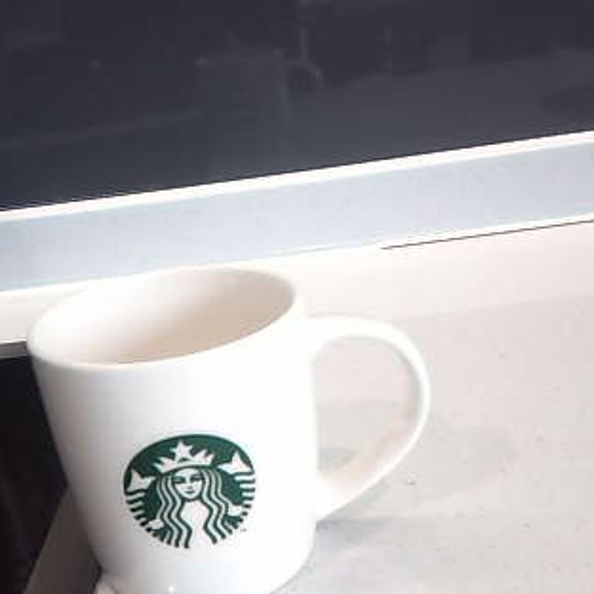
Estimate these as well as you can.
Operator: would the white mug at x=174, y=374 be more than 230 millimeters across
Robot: no
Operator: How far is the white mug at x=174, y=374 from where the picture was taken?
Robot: ~0.235 meters
